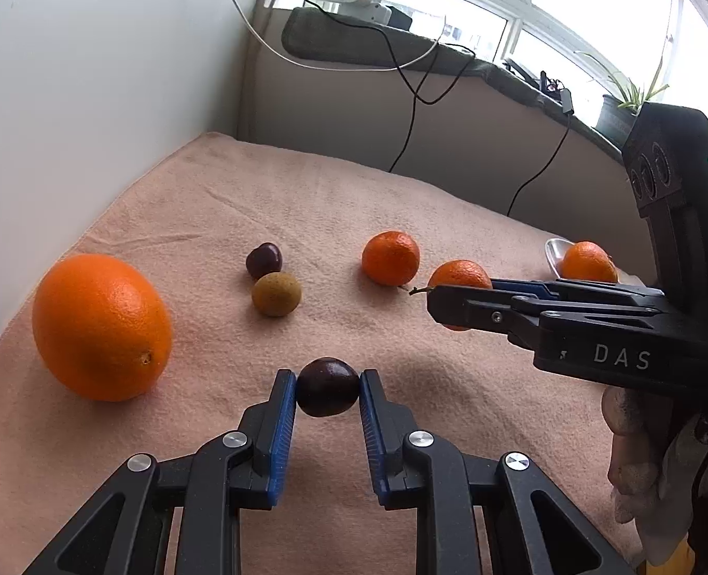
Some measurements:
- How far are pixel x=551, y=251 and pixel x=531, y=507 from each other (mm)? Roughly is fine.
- 321 millimetres.
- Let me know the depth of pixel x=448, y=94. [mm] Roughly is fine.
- 408 millimetres.
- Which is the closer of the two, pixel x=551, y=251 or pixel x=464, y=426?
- Pixel x=464, y=426.
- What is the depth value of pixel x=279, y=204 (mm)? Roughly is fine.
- 260 millimetres.
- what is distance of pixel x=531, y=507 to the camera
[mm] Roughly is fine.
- 49 millimetres.
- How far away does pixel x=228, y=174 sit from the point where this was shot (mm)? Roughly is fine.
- 274 millimetres.
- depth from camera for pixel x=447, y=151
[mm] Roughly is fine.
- 468 millimetres.
